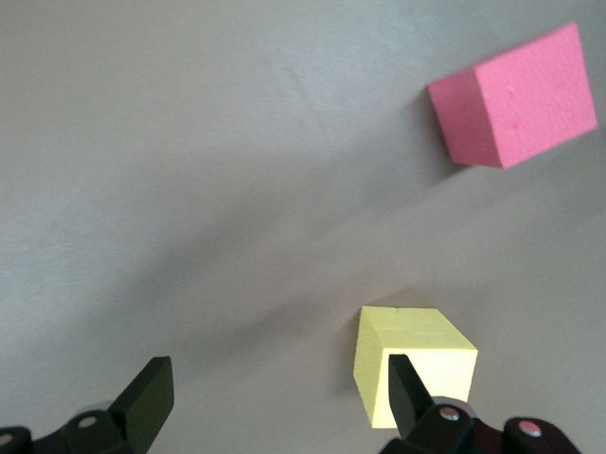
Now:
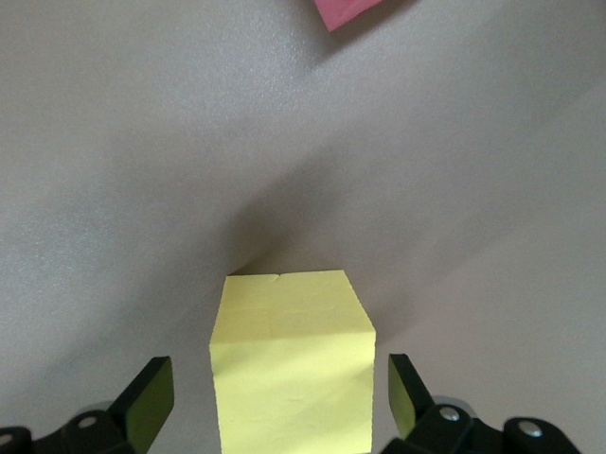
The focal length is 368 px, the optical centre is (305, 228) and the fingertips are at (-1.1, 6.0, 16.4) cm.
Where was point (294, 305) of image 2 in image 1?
[418, 329]
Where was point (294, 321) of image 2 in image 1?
[424, 339]
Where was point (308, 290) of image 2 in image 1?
[421, 321]
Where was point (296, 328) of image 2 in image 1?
[429, 344]
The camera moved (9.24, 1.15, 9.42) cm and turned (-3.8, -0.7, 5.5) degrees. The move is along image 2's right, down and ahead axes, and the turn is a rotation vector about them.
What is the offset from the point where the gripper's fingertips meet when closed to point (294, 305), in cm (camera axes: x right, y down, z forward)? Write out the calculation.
In image 1: (418, 329)
Lens distortion: small
Without the rotation = (418, 329) rotated by (3.8, 0.7, -5.5) degrees = (429, 292)
Disparity in x = 429 - 294 = 135 px
Pixels from centre = 429 - 305 = 124 px
Depth = (focal length · move right - pixels from centre · move ahead) / disparity = (368 · 9.24 - 124 · 9.42) / 135 = (3400.32 - 1168.08) / 135 = 2232.24 / 135 = 16.5 cm
Right of the camera = (x - centre x) · depth / focal length = (294 - 305) · 16.5 / 368 = -0.5 cm
Down from the camera = (y - centre y) · depth / focal length = (305 - 228) · 16.5 / 368 = 3.5 cm
Offset = (right, down, depth) - fingertips = (-0.5, 3.5, 16.5) - (-1.1, 6.0, 16.4) = (0.6, -2.5, 0.1) cm
If I closed now, would that point be between the fingertips? no
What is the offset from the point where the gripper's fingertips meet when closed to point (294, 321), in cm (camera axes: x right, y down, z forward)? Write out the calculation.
In image 1: (424, 339)
Lens distortion: small
Without the rotation = (424, 339) rotated by (3.8, 0.7, -5.5) degrees = (436, 301)
Disparity in x = 436 - 294 = 142 px
Pixels from centre = 436 - 305 = 131 px
Depth = (focal length · move right - pixels from centre · move ahead) / disparity = (368 · 9.24 - 131 · 9.42) / 142 = (3400.32 - 1234.02) / 142 = 2166.3 / 142 = 15.3 cm
Right of the camera = (x - centre x) · depth / focal length = (294 - 305) · 15.3 / 368 = -0.5 cm
Down from the camera = (y - centre y) · depth / focal length = (321 - 228) · 15.3 / 368 = 3.9 cm
Offset = (right, down, depth) - fingertips = (-0.5, 3.9, 15.3) - (-1.1, 6.0, 16.4) = (0.6, -2.1, -1.1) cm
If I closed now, would that point be between the fingertips? no
